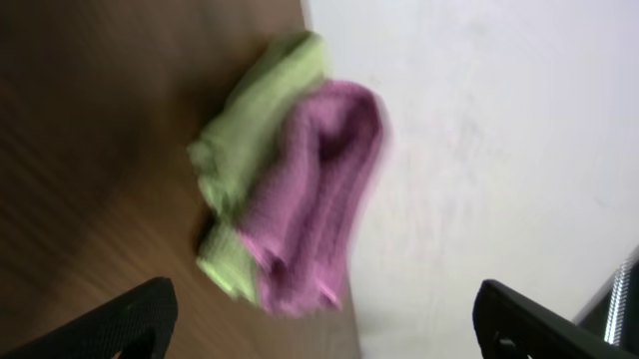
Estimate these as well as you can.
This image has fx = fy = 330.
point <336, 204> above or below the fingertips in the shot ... above
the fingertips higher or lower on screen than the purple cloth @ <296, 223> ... lower
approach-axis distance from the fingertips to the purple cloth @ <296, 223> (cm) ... 8.4
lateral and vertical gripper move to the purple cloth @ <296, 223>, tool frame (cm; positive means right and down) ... -1.4, 3.1
